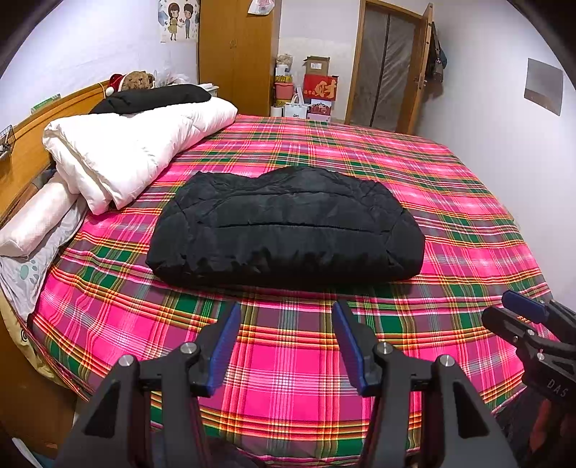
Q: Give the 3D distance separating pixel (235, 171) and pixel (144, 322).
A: 51.5 cm.
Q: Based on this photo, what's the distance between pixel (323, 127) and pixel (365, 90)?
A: 219.9 cm.
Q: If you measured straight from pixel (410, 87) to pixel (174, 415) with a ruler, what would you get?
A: 313.9 cm.
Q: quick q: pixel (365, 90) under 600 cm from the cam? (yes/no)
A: Yes.
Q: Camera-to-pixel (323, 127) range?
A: 107.5 cm.
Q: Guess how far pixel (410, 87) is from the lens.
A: 186.2 cm.
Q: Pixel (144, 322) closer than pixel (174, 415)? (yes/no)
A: No.
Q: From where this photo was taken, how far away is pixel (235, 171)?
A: 66.0 cm.
